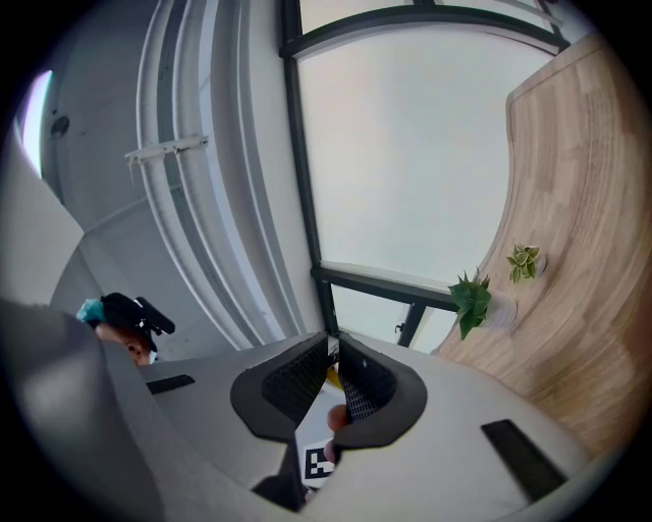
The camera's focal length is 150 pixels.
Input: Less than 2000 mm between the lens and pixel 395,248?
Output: yes
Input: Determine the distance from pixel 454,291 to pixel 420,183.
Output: I'd say 619 mm.
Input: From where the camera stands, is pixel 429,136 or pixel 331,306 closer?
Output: Pixel 429,136 is closest.
